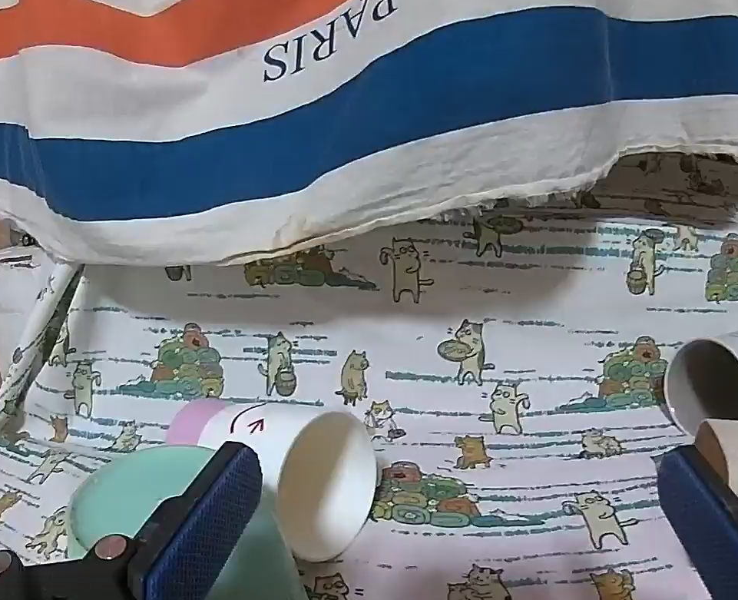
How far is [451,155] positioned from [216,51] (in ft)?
0.751

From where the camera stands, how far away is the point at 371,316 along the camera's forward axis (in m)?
0.379

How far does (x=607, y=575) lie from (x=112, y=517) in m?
0.218

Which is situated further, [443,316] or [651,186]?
[651,186]

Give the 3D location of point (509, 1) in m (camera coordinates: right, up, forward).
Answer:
(0.073, 0.174, 0.225)

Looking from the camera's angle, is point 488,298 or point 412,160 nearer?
point 412,160

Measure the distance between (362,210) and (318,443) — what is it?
0.444 feet

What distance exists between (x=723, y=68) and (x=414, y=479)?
0.366m

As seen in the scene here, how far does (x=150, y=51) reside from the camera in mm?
334

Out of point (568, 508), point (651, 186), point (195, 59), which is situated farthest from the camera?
point (651, 186)

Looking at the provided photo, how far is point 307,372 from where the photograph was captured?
387 mm

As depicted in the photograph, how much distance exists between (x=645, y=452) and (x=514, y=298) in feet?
0.516

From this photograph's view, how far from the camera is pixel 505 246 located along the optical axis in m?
0.355

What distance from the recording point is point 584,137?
9.70 inches

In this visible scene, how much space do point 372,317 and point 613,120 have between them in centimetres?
23.6

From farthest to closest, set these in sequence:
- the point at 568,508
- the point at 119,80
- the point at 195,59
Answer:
the point at 195,59
the point at 119,80
the point at 568,508

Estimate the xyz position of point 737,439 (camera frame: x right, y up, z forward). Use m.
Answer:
(0.172, -0.068, 0.166)

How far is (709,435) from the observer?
183 mm

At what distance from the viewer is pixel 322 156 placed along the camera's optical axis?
29.0 centimetres

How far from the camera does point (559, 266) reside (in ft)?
1.154

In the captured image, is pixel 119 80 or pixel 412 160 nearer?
pixel 412 160

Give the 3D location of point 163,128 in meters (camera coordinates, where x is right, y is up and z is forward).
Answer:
(-0.167, 0.133, 0.332)

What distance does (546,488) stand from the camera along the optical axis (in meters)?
0.261
